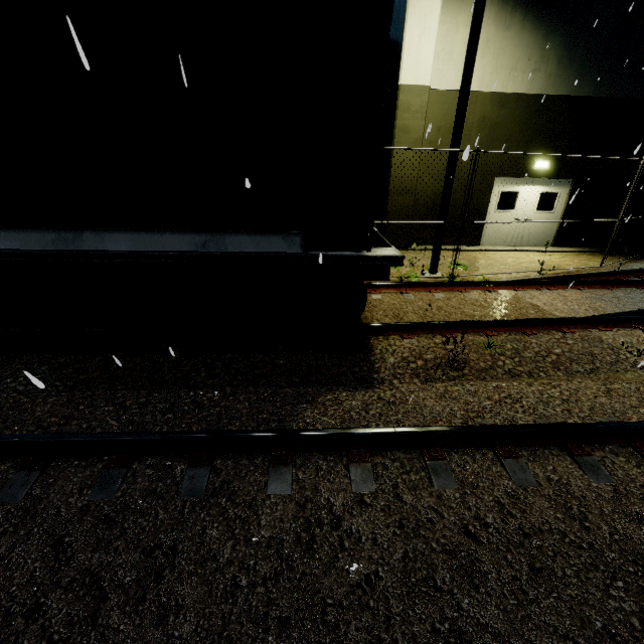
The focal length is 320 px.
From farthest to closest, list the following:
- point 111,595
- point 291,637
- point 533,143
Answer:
point 533,143 > point 111,595 > point 291,637

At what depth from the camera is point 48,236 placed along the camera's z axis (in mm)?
4016

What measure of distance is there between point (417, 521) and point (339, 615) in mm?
865

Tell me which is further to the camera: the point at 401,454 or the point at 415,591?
the point at 401,454

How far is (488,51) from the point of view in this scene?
10047 mm

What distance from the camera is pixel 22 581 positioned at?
208cm

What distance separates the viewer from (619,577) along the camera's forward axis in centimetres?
219

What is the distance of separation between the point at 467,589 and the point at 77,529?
2780mm

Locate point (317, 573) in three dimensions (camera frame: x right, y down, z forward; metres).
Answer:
(-0.03, 1.69, 2.17)

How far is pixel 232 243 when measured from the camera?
4.16m

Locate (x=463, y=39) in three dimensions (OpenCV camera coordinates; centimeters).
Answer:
(434, -866, 988)

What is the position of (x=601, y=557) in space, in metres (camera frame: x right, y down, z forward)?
(1.99, 1.68, 2.30)

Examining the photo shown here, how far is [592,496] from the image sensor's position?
274cm

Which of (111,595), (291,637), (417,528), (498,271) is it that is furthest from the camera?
(498,271)

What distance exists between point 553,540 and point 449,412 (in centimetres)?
144

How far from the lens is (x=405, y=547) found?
2328 mm

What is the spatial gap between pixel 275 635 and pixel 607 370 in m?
5.42

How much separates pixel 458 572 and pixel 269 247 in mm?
3701

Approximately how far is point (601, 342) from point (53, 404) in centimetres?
791

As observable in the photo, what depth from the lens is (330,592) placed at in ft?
6.80

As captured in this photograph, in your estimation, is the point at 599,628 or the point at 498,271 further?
the point at 498,271

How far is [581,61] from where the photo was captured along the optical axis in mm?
10297

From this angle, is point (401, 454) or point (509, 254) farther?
point (509, 254)
